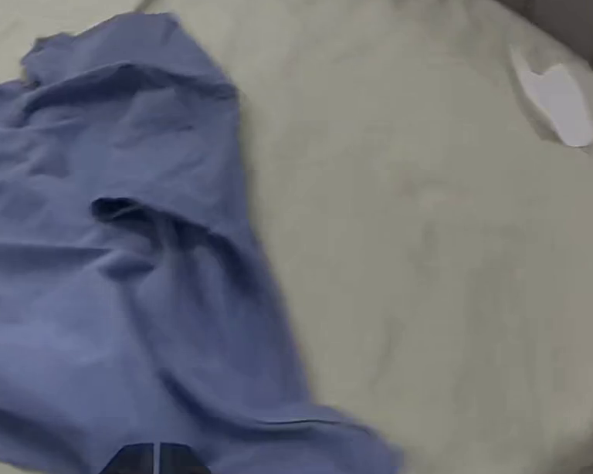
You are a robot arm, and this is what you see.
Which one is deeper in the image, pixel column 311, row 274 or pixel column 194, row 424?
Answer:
Pixel column 311, row 274.
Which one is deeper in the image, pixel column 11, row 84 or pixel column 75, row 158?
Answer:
Pixel column 11, row 84.
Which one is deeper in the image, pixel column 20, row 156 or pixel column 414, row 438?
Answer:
Pixel column 20, row 156.
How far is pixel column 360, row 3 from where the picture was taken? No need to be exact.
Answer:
56 cm.
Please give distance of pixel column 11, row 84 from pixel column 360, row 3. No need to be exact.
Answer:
45 cm.
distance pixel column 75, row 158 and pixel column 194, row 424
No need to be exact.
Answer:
20 cm.
